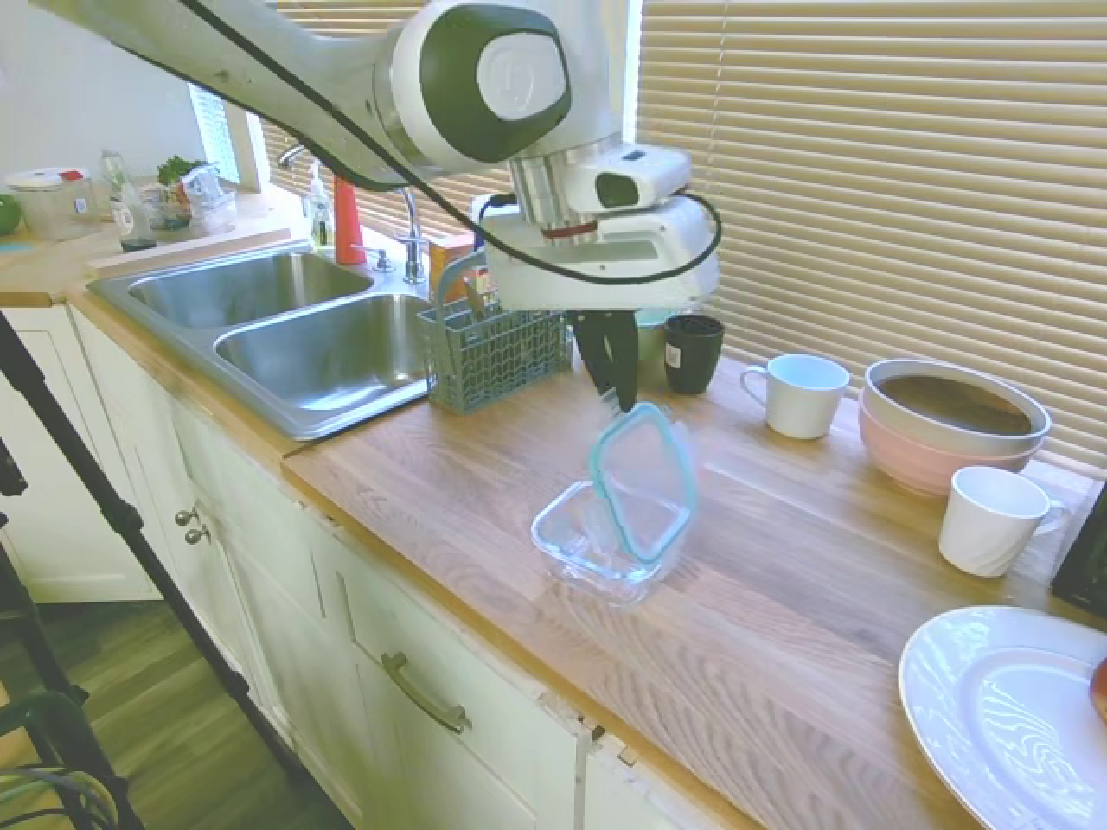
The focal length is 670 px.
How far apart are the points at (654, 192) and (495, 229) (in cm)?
16.1
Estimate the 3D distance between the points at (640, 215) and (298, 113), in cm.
23.3
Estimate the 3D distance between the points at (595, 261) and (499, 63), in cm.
16.8
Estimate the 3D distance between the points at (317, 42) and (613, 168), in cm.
20.8
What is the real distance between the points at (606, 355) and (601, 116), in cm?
18.6
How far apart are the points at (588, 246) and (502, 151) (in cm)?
12.6
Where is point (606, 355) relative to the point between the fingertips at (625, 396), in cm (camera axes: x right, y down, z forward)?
-1.9, -3.4, -2.7
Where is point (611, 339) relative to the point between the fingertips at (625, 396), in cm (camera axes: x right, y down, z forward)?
-1.5, -4.6, -3.9
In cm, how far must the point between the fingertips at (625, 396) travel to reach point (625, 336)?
6.5
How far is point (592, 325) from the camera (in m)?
0.556
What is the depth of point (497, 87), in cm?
38.2
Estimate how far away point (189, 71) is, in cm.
38.4
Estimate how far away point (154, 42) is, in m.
0.353
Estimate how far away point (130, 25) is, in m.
0.328
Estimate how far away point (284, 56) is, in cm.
41.6
